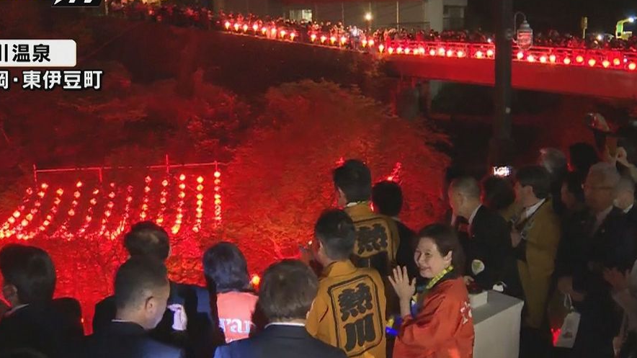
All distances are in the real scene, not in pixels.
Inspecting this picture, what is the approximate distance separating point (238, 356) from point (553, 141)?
26.6 metres

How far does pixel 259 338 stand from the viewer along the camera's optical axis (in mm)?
2674

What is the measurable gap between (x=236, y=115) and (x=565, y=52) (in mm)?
11614

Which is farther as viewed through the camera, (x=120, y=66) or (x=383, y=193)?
(x=120, y=66)

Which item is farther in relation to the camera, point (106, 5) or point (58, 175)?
point (106, 5)

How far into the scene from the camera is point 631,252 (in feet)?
12.9

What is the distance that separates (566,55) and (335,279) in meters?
16.2

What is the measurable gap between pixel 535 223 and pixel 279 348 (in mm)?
2422

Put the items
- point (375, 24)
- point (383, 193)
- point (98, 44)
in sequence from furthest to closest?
point (375, 24)
point (98, 44)
point (383, 193)

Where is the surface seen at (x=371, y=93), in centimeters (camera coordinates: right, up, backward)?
(190, 307, -2503)

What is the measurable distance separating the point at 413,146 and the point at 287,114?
3.92 m

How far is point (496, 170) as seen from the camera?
7.25 meters

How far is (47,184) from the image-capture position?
1788cm

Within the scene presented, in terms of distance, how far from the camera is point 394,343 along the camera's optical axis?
3444 millimetres

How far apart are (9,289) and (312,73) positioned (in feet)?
75.1

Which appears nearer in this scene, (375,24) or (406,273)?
(406,273)

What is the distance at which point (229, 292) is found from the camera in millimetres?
3476

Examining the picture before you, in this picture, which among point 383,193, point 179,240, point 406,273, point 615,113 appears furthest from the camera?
point 615,113

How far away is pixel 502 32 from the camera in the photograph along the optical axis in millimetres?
8442

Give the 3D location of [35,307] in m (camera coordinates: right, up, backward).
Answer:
(-1.32, -0.60, -3.35)

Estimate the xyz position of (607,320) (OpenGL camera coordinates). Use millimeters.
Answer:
(1748, -858, -4139)

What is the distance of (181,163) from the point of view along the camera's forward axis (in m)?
23.3

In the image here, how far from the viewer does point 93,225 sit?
1754 cm
